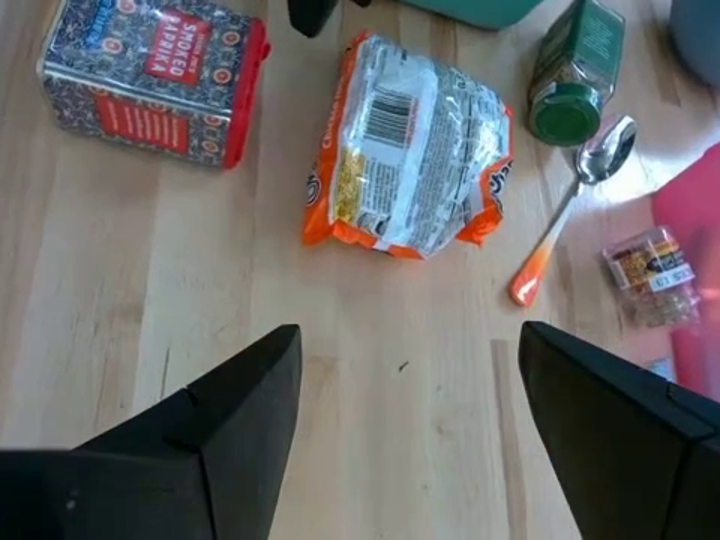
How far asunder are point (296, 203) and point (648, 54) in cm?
36.0

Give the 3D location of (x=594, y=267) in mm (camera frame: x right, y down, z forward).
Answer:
(154, -2, 315)

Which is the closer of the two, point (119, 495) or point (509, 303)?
point (119, 495)

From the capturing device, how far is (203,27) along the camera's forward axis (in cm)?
22.1

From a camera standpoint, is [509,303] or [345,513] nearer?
[345,513]

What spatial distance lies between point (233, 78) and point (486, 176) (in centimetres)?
13.4

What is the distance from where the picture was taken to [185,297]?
225 mm

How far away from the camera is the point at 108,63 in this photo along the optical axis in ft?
0.653

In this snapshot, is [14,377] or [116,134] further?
[116,134]

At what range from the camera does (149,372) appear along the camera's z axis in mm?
210

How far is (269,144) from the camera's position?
0.263 metres

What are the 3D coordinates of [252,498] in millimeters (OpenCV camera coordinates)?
(-17, 36, 77)

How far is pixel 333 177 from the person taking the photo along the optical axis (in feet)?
0.767

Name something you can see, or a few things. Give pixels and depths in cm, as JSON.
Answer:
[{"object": "orange-handled spoon", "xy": [534, 269], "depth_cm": 29.3}, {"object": "green-lidded jar", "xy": [575, 68], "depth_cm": 30.6}]

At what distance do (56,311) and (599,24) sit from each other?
36.6 cm

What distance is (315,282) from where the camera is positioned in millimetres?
248

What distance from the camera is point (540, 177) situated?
1.058 feet

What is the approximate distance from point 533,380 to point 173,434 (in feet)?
0.260
